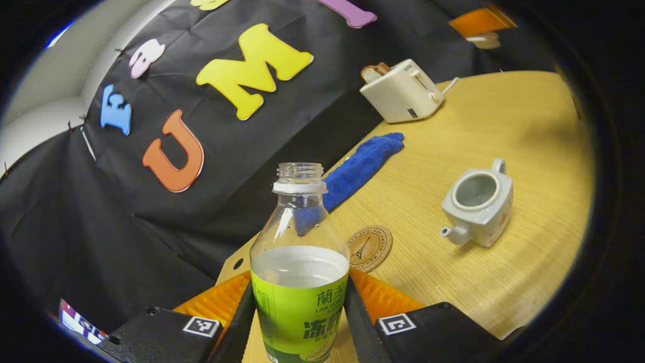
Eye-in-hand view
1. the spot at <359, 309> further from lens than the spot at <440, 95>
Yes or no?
no
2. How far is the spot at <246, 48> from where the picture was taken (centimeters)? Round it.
48
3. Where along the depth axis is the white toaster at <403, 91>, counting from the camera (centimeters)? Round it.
41
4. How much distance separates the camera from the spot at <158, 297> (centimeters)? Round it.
43
